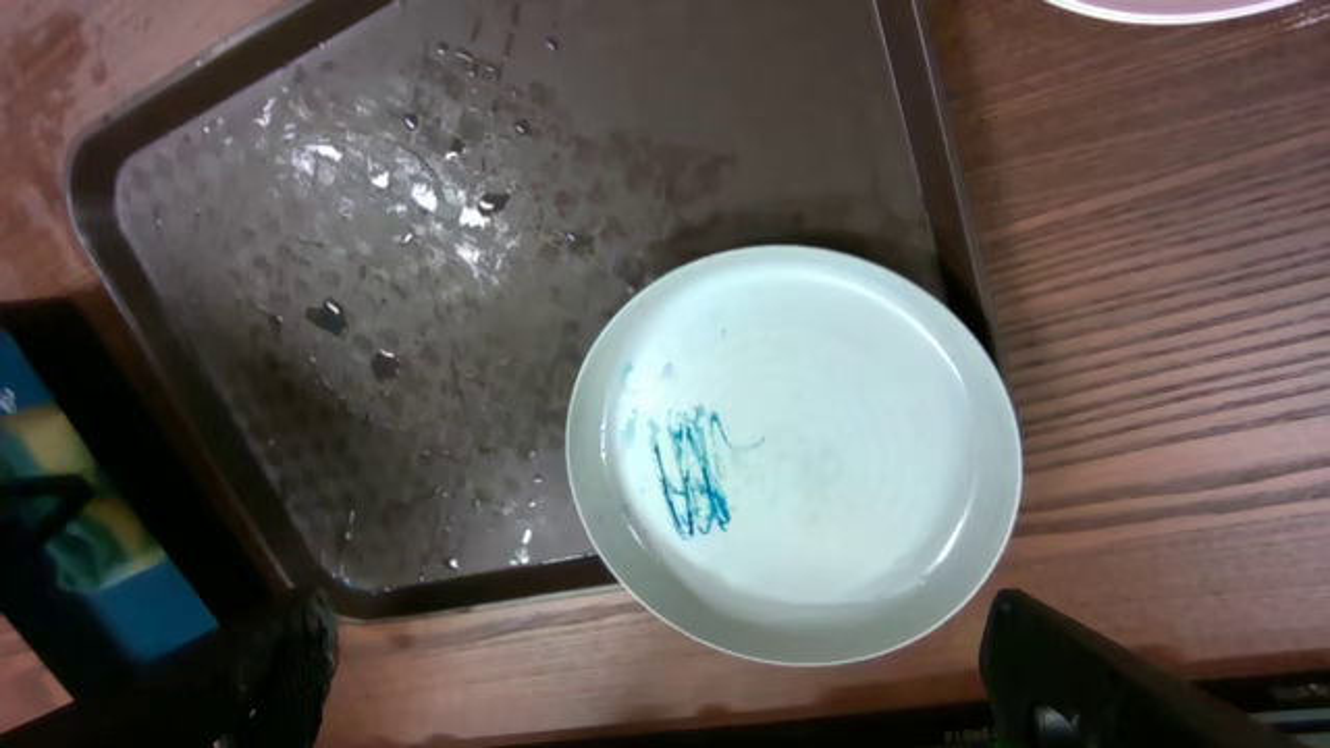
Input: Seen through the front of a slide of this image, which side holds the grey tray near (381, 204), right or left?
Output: left
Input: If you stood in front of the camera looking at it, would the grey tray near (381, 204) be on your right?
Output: yes
